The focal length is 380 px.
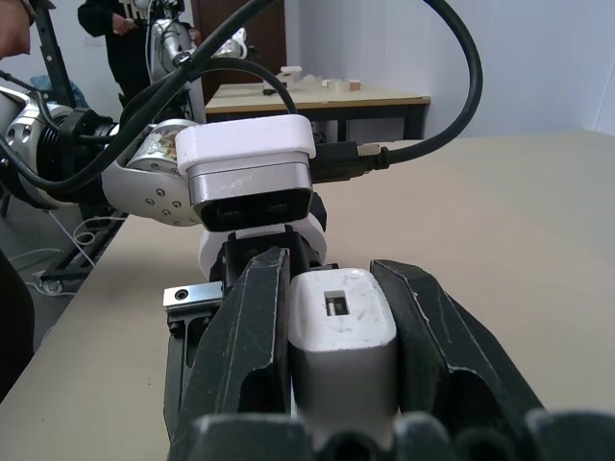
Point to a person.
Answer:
(116, 29)

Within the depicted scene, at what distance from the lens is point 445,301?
0.069 m

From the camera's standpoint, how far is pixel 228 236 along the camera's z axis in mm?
189

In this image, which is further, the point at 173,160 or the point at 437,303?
the point at 173,160

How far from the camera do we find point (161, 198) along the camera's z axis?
0.235 metres

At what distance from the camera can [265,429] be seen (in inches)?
1.91

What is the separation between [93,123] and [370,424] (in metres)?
0.243

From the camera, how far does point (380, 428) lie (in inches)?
3.04

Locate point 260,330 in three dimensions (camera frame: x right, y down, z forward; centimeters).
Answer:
(-0.7, 1.7, 6.3)

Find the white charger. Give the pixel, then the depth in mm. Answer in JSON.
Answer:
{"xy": [341, 336], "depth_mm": 74}

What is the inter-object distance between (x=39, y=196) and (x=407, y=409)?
25.9cm

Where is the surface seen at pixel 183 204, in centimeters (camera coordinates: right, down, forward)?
(-7.5, -1.6, 23.6)

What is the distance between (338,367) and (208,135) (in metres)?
0.089

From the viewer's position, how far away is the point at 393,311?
0.259 feet

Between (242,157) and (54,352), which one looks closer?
(242,157)

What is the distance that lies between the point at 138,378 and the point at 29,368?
0.068 meters

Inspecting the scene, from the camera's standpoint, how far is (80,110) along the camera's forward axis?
23.3 centimetres

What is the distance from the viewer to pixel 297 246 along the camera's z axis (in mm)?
183

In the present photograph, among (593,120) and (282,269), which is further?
(593,120)
